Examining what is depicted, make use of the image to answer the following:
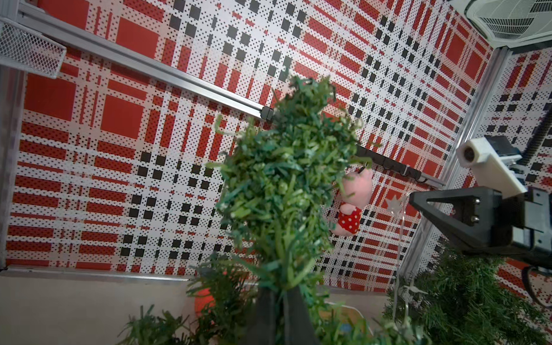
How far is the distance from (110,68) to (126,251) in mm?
397

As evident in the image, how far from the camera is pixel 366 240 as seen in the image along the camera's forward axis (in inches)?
29.81

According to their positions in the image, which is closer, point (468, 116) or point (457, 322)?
point (457, 322)

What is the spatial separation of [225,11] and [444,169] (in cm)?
88.9

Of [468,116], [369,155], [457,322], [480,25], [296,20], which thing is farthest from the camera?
[468,116]

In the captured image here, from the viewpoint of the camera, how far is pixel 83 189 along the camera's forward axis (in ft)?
1.439

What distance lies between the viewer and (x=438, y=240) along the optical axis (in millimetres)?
758

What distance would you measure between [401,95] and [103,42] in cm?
75.6

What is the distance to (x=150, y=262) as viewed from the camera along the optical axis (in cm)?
53.4

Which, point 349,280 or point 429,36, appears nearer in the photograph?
point 429,36

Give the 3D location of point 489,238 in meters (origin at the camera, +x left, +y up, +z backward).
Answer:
(-0.233, -0.068, -0.215)

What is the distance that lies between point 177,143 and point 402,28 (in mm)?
686

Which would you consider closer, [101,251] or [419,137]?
[101,251]

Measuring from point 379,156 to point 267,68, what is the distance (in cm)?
40.9

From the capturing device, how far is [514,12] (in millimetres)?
568

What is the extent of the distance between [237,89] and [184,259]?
45.5 centimetres

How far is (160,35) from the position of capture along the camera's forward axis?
16.01 inches

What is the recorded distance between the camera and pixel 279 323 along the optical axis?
7.4cm

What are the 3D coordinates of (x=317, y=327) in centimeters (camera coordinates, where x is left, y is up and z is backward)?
(-2.0, -6.8, -9.4)

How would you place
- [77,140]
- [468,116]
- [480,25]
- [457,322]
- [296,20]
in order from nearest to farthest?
[457,322], [77,140], [296,20], [480,25], [468,116]

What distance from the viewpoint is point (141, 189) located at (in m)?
0.477

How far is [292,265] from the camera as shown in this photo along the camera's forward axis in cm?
8.7

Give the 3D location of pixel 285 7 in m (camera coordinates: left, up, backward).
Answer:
(-0.024, 0.362, -0.460)
